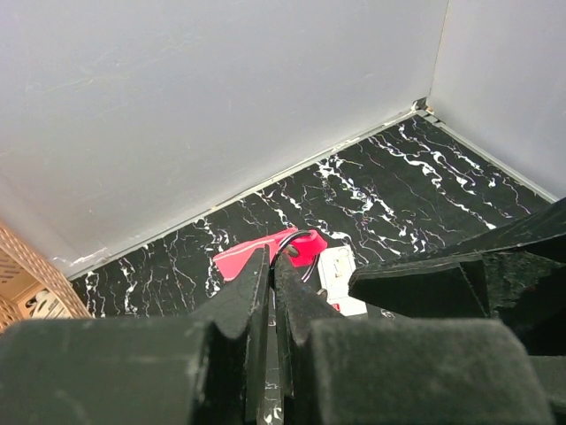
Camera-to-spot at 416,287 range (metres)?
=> 0.144m
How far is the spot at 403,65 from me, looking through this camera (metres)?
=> 0.683m
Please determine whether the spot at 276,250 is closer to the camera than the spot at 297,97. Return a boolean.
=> True
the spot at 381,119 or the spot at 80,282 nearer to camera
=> The spot at 80,282
